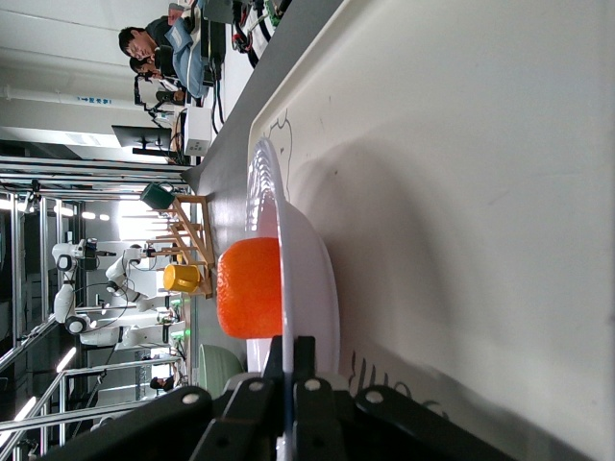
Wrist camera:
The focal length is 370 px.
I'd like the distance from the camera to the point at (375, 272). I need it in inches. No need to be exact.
7
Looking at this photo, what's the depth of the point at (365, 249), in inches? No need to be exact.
7
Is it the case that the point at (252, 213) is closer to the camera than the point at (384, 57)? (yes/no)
No
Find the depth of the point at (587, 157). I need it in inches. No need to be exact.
3
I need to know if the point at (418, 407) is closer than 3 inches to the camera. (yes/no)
No
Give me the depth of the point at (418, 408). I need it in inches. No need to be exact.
4
